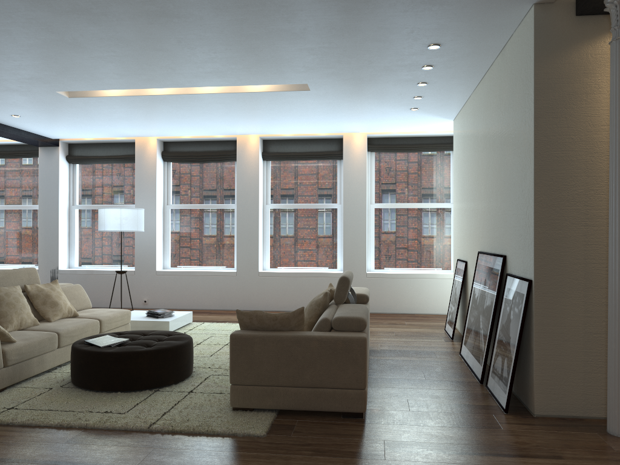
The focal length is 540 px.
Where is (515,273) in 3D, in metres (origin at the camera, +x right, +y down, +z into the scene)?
(1.69, 0.34, 4.40)

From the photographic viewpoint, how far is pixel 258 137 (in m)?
9.24

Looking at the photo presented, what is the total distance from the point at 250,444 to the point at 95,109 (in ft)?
18.1

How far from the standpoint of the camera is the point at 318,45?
478 centimetres

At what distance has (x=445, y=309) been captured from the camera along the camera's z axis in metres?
8.85

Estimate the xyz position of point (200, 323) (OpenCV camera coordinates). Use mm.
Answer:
(-1607, 1324, 7854)

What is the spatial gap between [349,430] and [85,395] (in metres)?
2.18

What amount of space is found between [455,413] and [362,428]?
0.78m

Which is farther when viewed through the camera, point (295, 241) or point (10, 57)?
point (295, 241)

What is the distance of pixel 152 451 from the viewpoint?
3.24 meters

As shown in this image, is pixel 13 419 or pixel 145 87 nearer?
pixel 13 419

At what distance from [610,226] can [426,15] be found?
2.04m

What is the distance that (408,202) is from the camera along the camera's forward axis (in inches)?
366

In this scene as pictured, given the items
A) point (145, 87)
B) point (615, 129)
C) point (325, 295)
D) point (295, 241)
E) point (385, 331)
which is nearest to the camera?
point (615, 129)

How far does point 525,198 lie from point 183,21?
3008 mm

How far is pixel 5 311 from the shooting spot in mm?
5060

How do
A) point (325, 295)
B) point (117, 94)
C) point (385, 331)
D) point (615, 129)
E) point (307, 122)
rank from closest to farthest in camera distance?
point (615, 129) → point (325, 295) → point (117, 94) → point (385, 331) → point (307, 122)

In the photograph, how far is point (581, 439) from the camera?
11.3ft

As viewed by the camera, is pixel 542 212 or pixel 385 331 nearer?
pixel 542 212

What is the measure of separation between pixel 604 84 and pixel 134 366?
418cm

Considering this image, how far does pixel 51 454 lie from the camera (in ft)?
10.5

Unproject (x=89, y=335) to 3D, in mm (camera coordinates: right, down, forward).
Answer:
(-2340, 1091, 5709)

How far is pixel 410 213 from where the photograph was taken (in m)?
9.25
